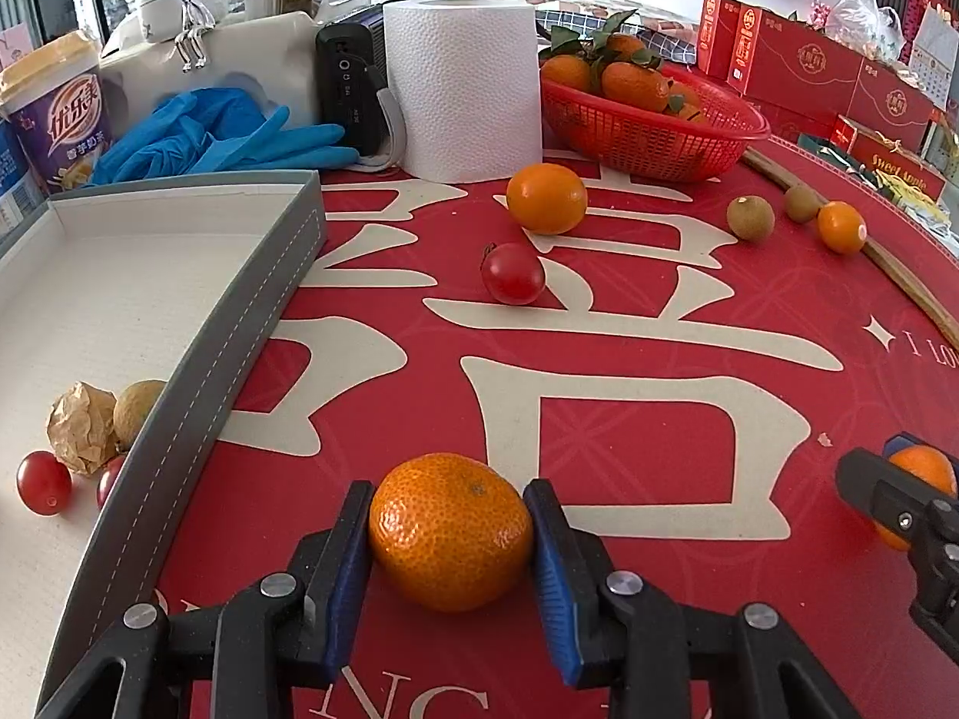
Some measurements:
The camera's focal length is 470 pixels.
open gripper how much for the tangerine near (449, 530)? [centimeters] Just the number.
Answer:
3.4
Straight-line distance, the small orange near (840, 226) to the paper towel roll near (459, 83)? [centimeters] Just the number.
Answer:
23.5
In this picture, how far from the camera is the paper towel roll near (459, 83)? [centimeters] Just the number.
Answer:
19.8
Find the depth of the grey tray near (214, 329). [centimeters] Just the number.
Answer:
13.0
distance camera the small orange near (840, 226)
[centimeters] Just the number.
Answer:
19.8
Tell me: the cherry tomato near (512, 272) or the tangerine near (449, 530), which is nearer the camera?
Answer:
tangerine
